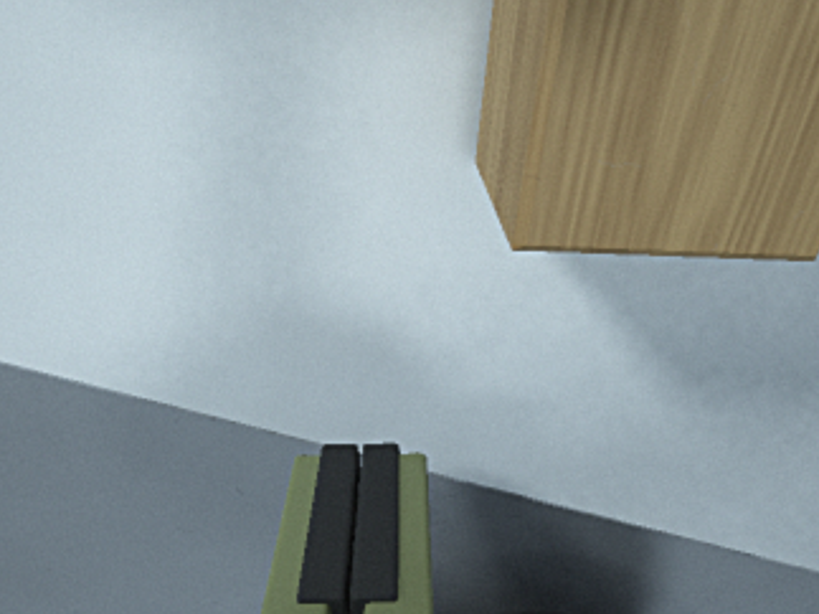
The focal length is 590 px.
> What movement along the gripper's own three axes takes its tips to the block?
Right by 4.2cm, then up by 8.5cm, then back by 2.1cm.
